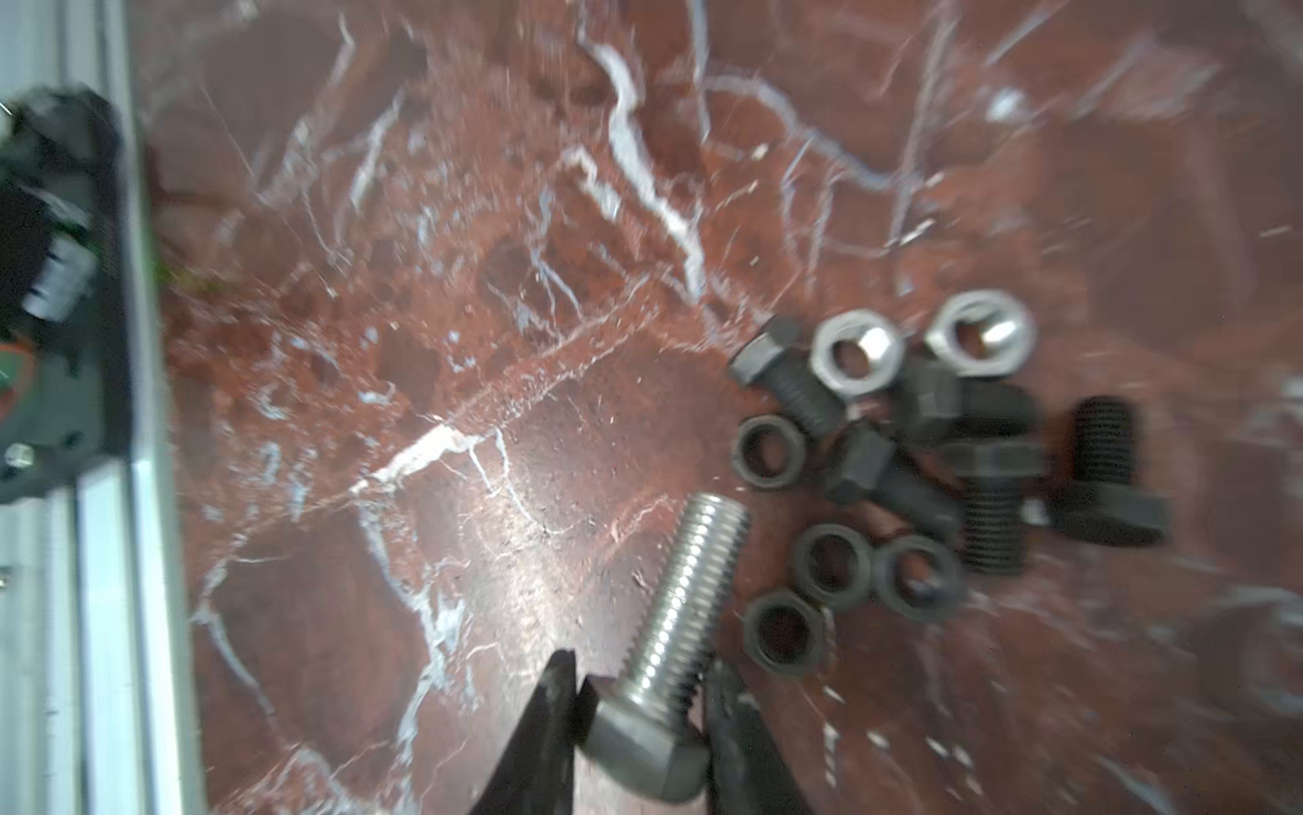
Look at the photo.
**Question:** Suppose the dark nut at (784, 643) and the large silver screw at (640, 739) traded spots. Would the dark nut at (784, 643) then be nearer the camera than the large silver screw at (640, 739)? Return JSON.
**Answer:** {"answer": "yes"}

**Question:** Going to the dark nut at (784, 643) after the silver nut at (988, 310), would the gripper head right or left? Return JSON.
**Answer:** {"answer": "left"}

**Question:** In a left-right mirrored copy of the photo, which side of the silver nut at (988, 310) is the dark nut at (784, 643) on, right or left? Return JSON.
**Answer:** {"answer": "right"}

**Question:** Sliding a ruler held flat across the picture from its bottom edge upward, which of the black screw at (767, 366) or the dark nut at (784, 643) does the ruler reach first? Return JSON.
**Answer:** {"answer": "the dark nut"}

